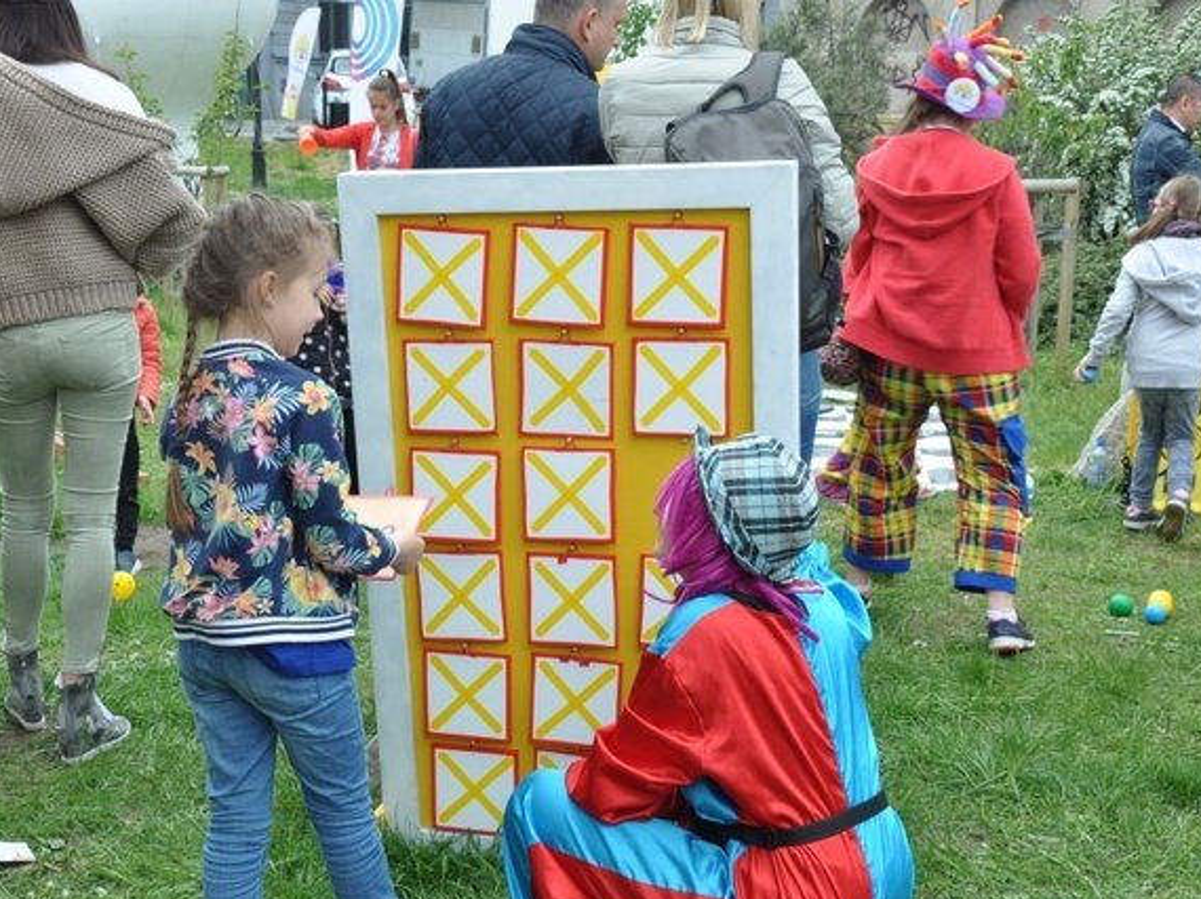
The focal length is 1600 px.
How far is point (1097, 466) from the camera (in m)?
7.371
